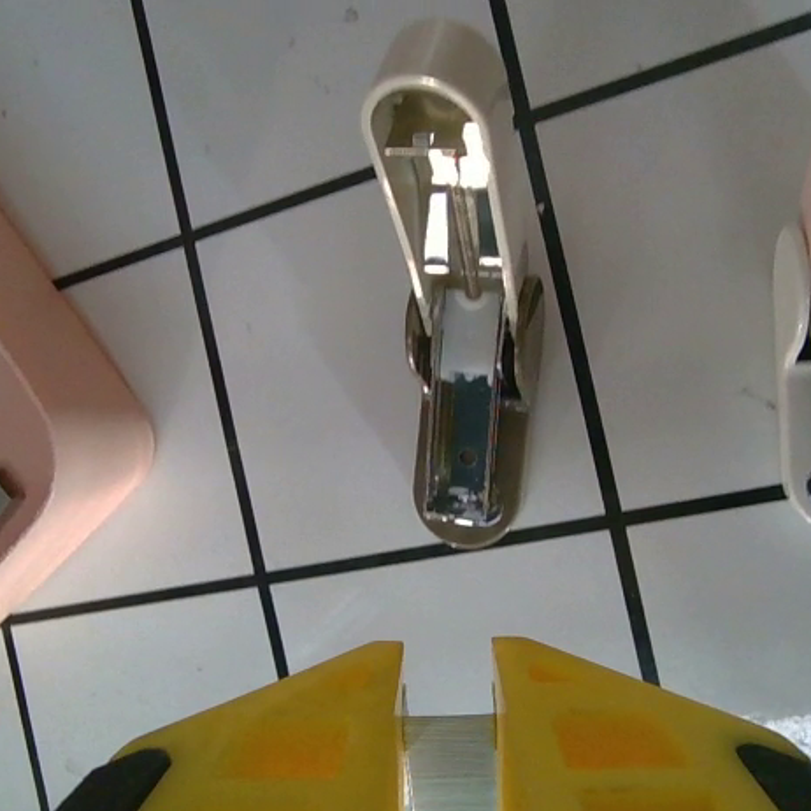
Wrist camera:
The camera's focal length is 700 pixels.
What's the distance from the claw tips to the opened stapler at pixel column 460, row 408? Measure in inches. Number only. 3.0
